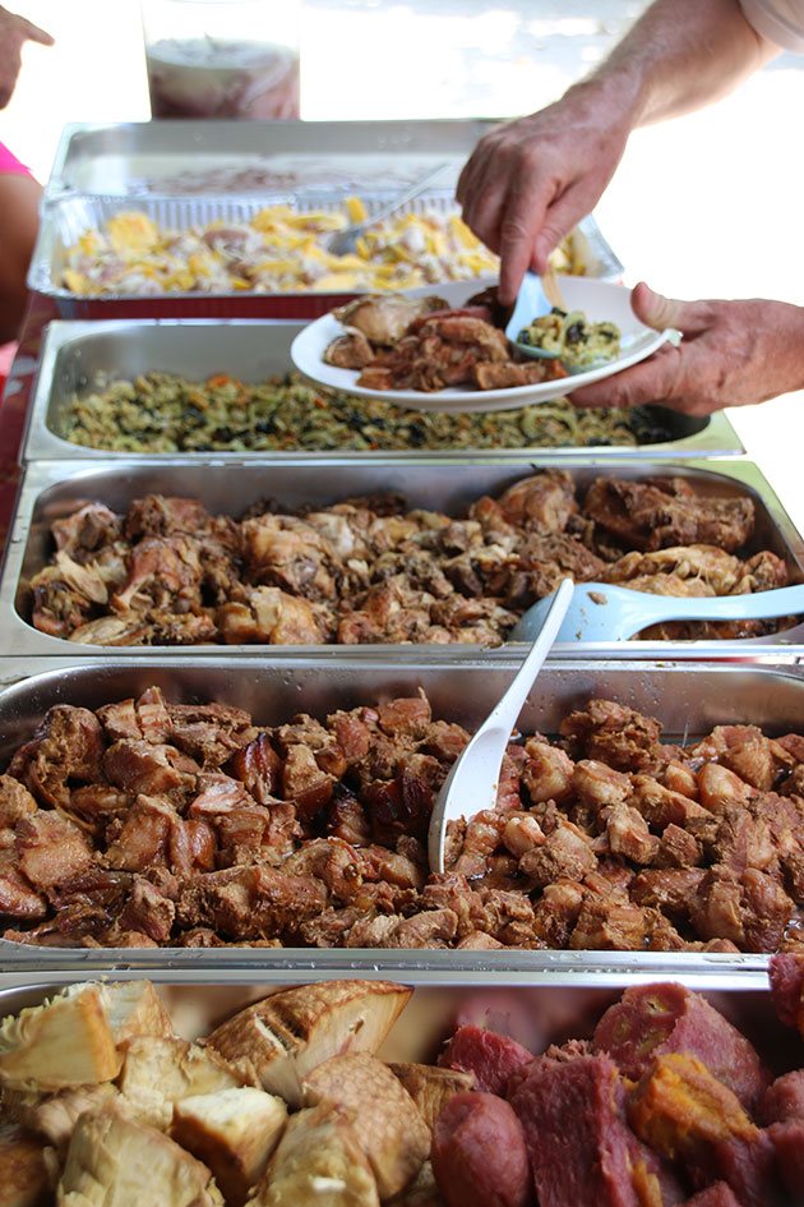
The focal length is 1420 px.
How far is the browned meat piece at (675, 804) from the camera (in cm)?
75.1
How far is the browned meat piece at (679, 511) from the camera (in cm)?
97.5
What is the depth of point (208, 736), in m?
0.78
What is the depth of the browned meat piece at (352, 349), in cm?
101.8
